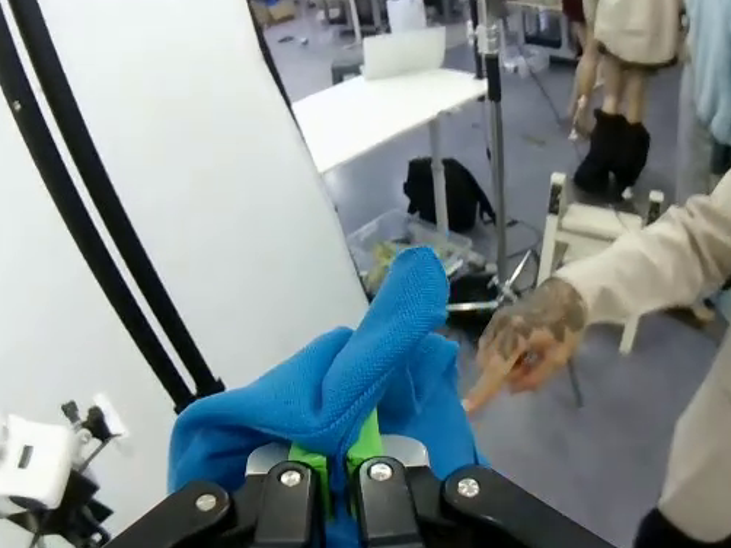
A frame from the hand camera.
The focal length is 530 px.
Need depth of the person near (527, 341) from the camera.
From the viewpoint of this photo, the person near (527, 341) is 51.4 cm away.

Need depth of pixel (564, 112) from the camera.
From the viewpoint of this photo, pixel (564, 112) is 367.0 cm away.

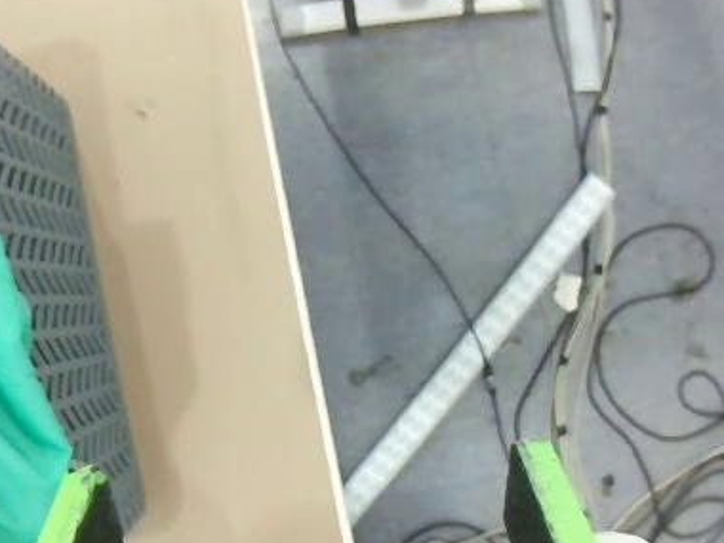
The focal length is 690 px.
Need depth of pixel (625, 332) from the camera.
From the viewpoint of this photo, pixel (625, 332) is 127.6 cm away.

Need depth of pixel (585, 69) from the camera.
From the viewpoint of this photo, pixel (585, 69) is 128.7 cm away.

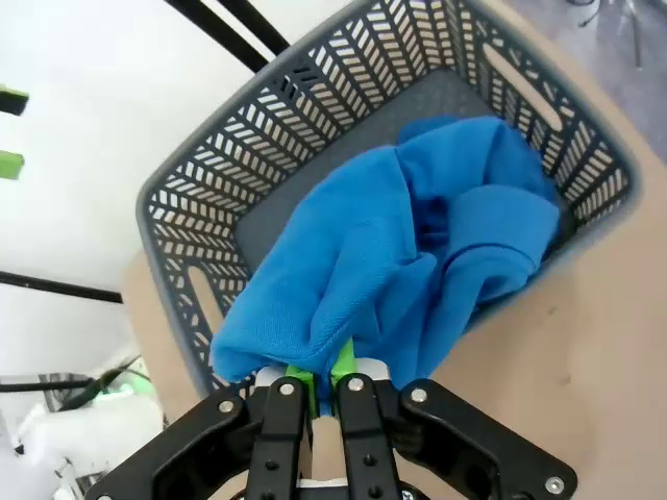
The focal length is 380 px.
Need depth of pixel (170, 392) from the camera.
From the viewpoint of this photo, pixel (170, 392) is 41.6 cm away.

Need depth of pixel (612, 285) from the camera.
From the viewpoint of this photo, pixel (612, 285) is 24.9 cm away.

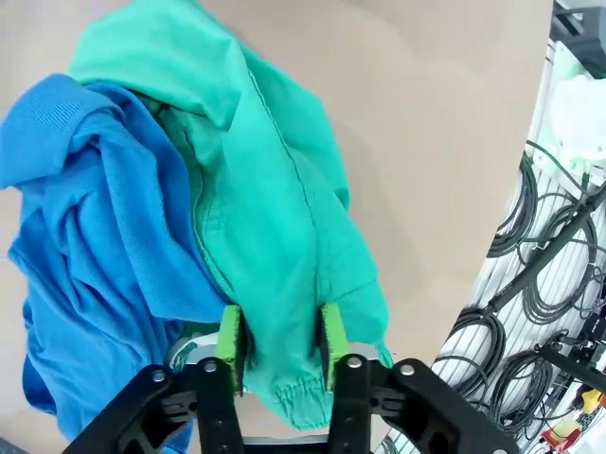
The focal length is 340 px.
Need depth of the green drawstring bottoms near (285, 218) from the camera.
From the viewpoint of this photo, the green drawstring bottoms near (285, 218) is 14.0 cm away.

Need depth of pixel (76, 273) from the camera.
From the viewpoint of this photo, pixel (76, 273) is 14.8 cm away.

